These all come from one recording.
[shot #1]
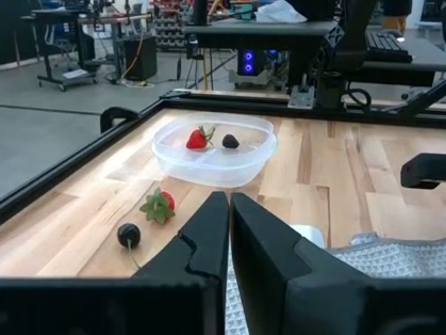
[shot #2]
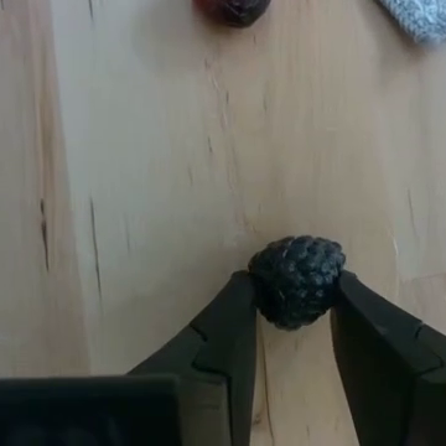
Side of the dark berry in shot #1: left.
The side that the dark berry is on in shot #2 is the right.
